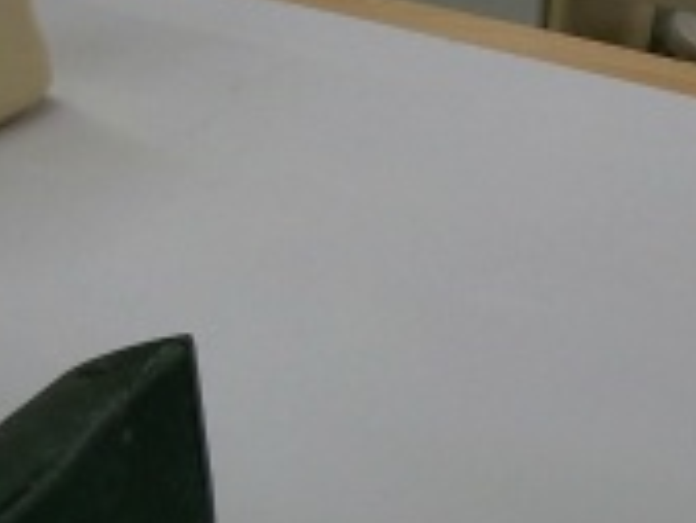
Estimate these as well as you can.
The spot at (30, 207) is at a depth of 30.6 cm.
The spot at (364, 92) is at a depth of 37.7 cm.
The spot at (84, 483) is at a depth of 7.5 cm.
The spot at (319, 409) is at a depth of 21.9 cm.
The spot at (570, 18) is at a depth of 151.6 cm.
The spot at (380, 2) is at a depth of 54.0 cm.
